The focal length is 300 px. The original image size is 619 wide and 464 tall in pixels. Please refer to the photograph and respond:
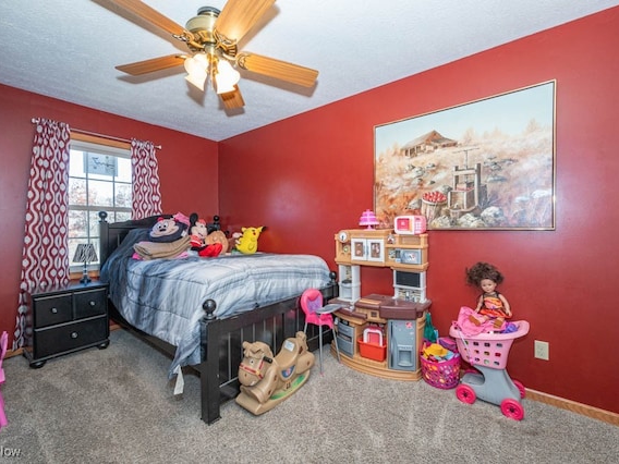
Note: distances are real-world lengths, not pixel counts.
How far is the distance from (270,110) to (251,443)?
9.92ft

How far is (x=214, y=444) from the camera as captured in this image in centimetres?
162

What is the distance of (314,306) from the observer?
247 cm

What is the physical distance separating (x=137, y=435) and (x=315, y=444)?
999 mm

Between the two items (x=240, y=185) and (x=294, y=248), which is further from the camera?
(x=240, y=185)

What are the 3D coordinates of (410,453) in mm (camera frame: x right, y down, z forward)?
(519, 1142, 1558)

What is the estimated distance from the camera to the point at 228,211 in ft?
14.3

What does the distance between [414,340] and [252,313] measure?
4.05 ft

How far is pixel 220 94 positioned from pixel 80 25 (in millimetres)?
1028

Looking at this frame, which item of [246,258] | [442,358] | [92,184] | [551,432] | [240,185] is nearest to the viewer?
[551,432]

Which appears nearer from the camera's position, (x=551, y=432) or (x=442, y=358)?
(x=551, y=432)

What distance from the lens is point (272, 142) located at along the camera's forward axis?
373 cm

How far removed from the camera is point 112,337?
10.6 ft

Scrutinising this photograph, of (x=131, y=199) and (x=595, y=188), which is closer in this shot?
(x=595, y=188)

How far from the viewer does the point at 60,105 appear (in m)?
3.07

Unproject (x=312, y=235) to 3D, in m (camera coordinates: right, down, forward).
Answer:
(0.03, 0.04, 3.36)

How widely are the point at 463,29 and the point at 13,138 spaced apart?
390cm

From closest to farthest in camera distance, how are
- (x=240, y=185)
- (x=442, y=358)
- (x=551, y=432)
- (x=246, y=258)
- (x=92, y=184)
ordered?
(x=551, y=432) < (x=442, y=358) < (x=246, y=258) < (x=92, y=184) < (x=240, y=185)

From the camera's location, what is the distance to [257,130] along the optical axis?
3.91 metres

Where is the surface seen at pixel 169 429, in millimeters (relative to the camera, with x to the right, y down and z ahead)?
(-807, 1140, 1743)

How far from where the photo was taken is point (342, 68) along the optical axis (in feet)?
8.16

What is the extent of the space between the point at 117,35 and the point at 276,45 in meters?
1.08

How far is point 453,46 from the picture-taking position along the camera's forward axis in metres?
2.20
